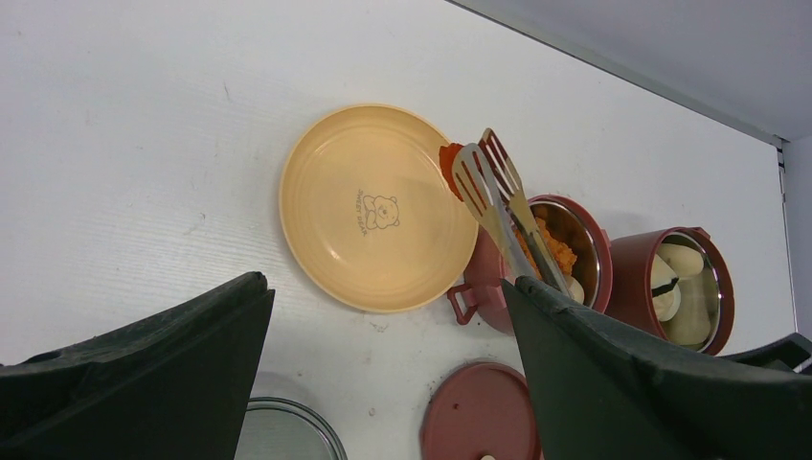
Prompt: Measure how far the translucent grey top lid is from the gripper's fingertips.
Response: 9.7 inches

